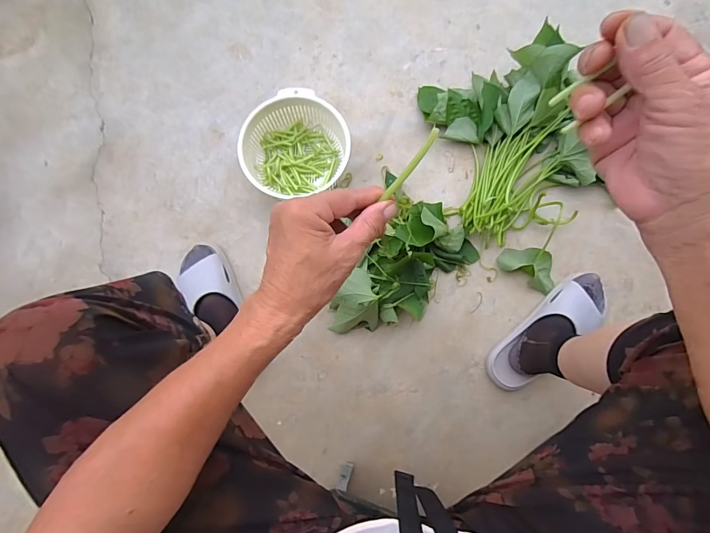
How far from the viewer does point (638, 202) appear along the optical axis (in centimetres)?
24.9

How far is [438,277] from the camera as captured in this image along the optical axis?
741 millimetres

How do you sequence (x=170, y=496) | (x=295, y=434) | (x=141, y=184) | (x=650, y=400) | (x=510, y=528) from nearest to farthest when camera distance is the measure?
(x=170, y=496), (x=650, y=400), (x=510, y=528), (x=295, y=434), (x=141, y=184)

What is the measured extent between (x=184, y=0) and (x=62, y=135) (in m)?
0.415

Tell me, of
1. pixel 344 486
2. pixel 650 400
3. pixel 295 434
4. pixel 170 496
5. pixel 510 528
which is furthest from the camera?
pixel 295 434

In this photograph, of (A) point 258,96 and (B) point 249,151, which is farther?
(A) point 258,96

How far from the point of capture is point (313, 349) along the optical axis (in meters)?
0.729

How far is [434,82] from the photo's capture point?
823 mm

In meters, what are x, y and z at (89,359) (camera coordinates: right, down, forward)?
(-0.199, 0.071, 0.282)

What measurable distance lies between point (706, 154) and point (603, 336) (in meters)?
0.299

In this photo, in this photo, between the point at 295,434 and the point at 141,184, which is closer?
the point at 295,434

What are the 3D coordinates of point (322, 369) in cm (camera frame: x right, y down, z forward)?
(-6.2, 20.1, 72.8)

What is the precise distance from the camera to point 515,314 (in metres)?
0.725

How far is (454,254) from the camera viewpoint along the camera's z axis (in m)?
0.732

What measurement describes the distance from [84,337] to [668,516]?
47.8cm

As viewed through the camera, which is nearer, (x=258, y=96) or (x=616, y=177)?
(x=616, y=177)

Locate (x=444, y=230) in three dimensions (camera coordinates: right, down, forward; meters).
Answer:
(0.169, -0.066, 0.707)

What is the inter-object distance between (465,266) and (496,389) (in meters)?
0.242

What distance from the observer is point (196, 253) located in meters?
0.741

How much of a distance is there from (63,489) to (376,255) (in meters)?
0.529

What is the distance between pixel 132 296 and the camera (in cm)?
41.7

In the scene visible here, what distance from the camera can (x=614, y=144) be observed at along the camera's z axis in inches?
10.33

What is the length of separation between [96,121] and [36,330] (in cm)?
75.7
